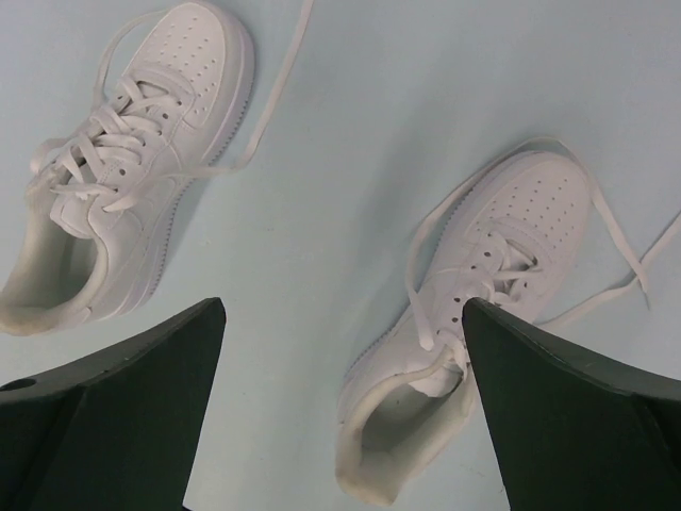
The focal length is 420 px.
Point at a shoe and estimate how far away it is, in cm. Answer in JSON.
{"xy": [102, 199], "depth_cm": 27.1}
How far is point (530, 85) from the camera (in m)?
0.34
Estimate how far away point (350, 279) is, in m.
0.37
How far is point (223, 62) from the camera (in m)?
0.31
